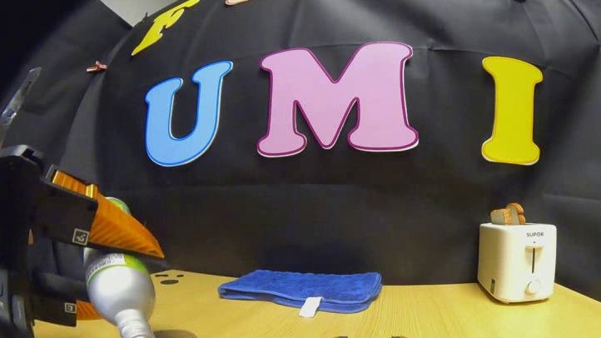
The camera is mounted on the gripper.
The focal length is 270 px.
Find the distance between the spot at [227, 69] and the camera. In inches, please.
About 27.5 inches.

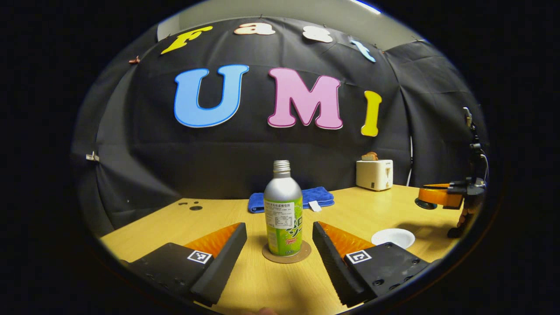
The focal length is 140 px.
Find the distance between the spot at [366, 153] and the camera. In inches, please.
About 24.6 inches.

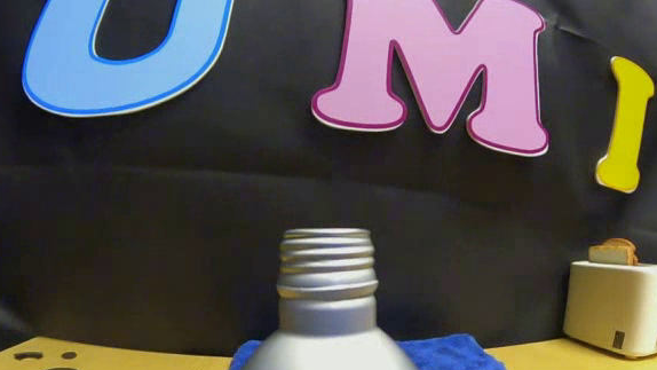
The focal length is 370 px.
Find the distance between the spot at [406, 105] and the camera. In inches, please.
About 17.1 inches.

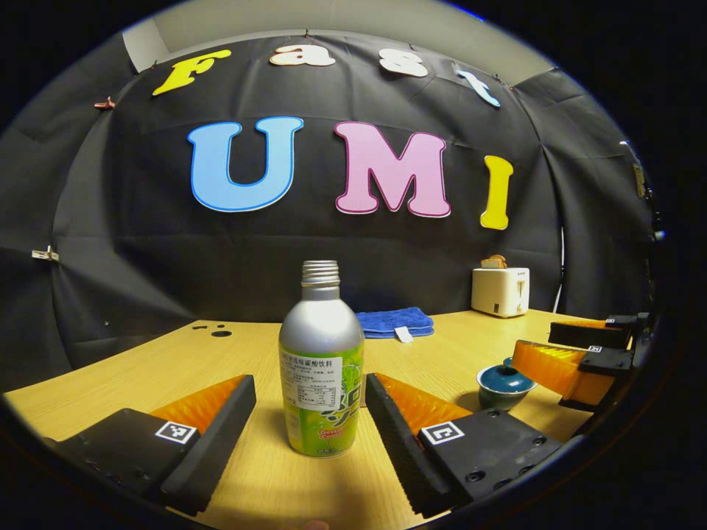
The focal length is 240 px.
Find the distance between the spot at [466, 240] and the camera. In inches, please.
About 28.5 inches.

